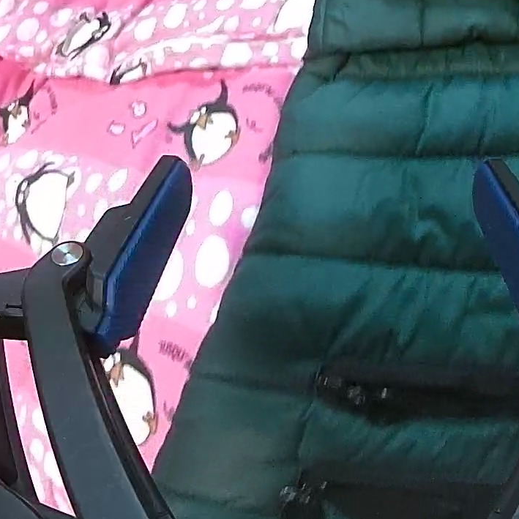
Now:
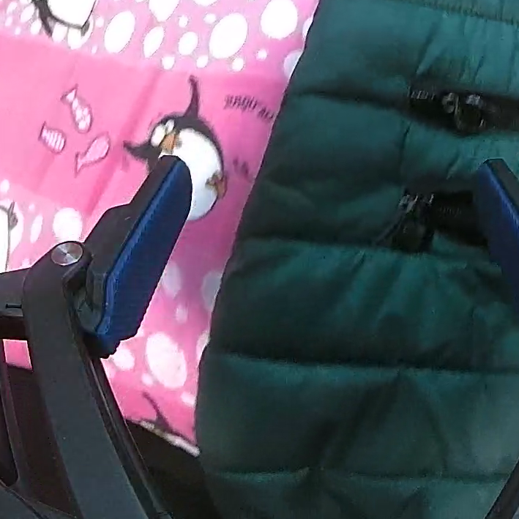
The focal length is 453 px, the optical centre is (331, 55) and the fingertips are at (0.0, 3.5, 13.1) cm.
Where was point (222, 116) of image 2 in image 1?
[156, 359]
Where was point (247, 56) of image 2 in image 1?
[180, 302]
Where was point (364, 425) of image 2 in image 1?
out of view
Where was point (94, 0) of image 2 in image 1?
[61, 213]
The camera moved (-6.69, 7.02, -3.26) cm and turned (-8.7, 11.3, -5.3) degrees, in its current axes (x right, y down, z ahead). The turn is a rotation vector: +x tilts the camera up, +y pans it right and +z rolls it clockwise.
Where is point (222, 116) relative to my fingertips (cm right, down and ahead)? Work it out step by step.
Match in image 1: (156, 359)
Lens distortion: too large to triangulate
Depth by eye ≈ 17.6 cm
Right of the camera = (x - centre x) * depth / focal length = (222 - 331) * 17.6 / 453 = -4.2 cm
Down from the camera = (y - centre y) * depth / focal length = (116 - 55) * 17.6 / 453 = 2.4 cm
Offset = (right, down, depth) - fingertips = (-4.2, 2.4, 17.6) - (0.0, 3.5, 13.1) = (-4.2, -1.1, 4.5) cm
Between the fingers? no
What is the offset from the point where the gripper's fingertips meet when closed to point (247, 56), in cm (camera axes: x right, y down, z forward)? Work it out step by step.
Match in image 1: (180, 302)
Lens distortion: too large to triangulate
Depth by eye ≈ 19.1 cm
Right of the camera = (x - centre x) * depth / focal length = (247 - 331) * 19.1 / 453 = -3.5 cm
Down from the camera = (y - centre y) * depth / focal length = (56 - 55) * 19.1 / 453 = 0.0 cm
Offset = (right, down, depth) - fingertips = (-3.5, 0.0, 19.1) - (0.0, 3.5, 13.1) = (-3.5, -3.5, 6.0) cm
Between the fingers? no
